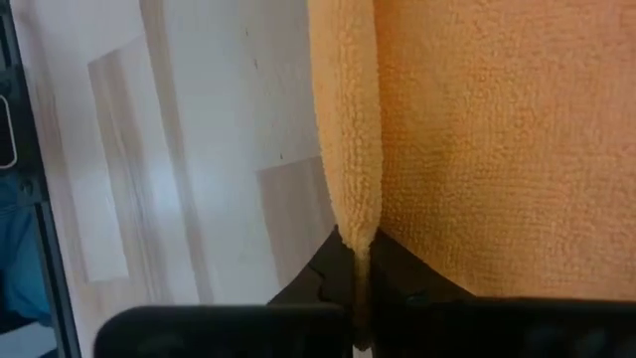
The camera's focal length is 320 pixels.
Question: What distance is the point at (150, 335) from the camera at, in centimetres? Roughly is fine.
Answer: 4cm

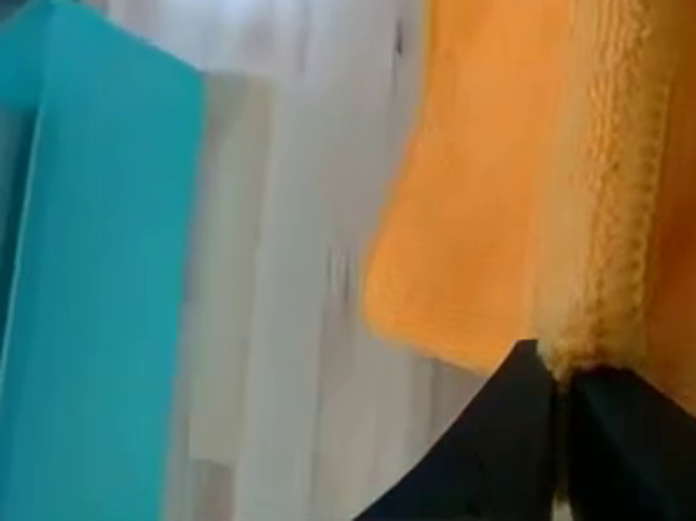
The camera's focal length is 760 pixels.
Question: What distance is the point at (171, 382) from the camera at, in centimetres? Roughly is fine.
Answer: 34cm

